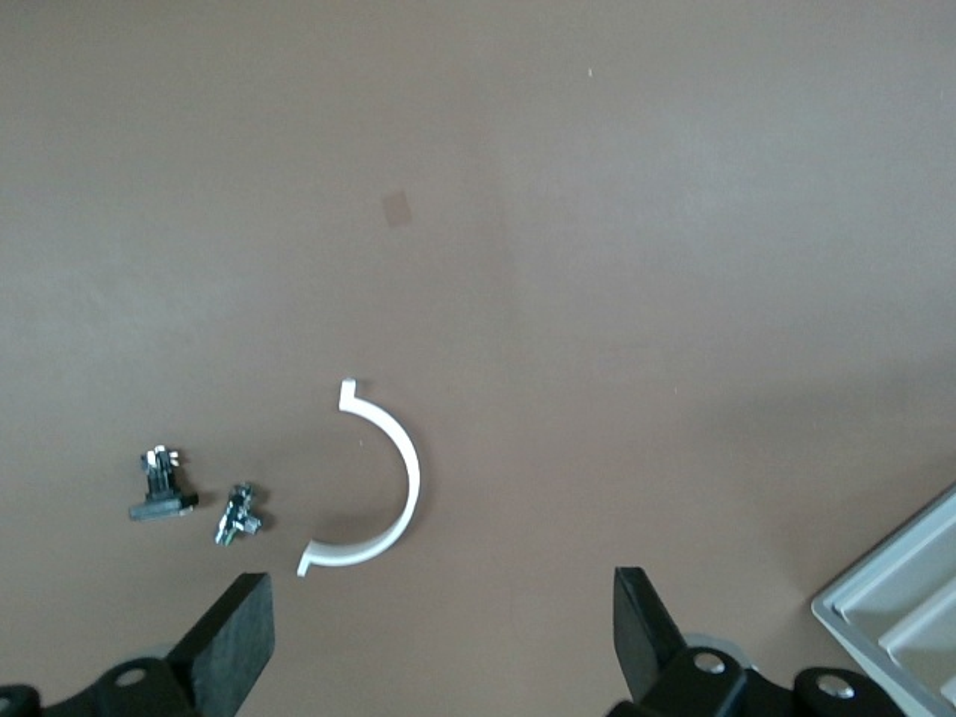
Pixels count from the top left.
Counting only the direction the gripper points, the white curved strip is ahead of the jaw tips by 15 in.
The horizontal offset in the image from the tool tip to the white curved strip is 6 in left.
